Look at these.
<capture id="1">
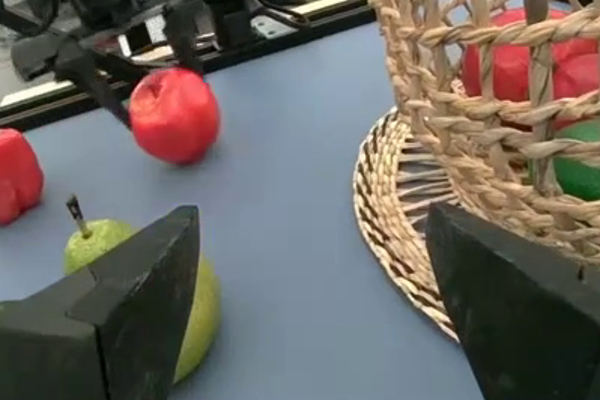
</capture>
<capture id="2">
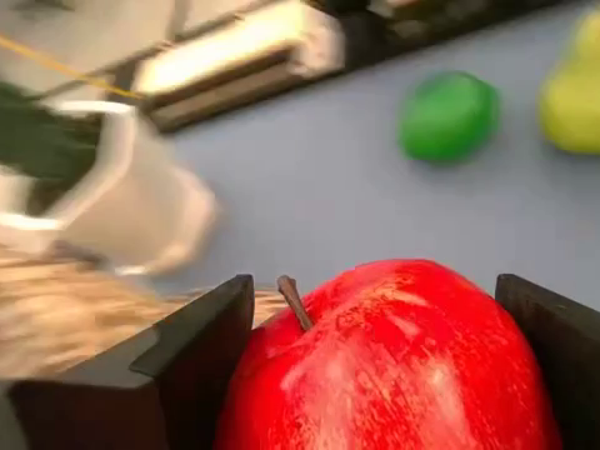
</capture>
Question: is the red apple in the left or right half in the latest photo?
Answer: Right

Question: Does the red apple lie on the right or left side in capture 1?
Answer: Left

